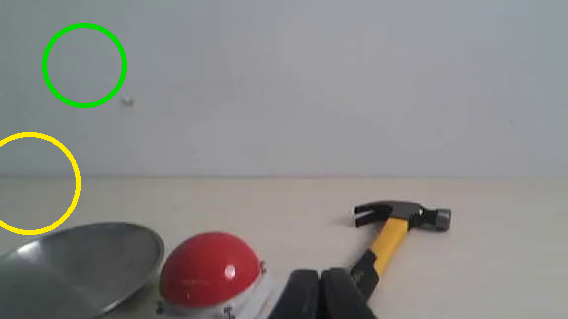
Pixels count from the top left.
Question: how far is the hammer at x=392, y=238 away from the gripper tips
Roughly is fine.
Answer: 16 inches

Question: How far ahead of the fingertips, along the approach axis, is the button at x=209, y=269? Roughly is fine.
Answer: 11 inches

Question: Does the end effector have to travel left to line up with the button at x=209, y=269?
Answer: yes

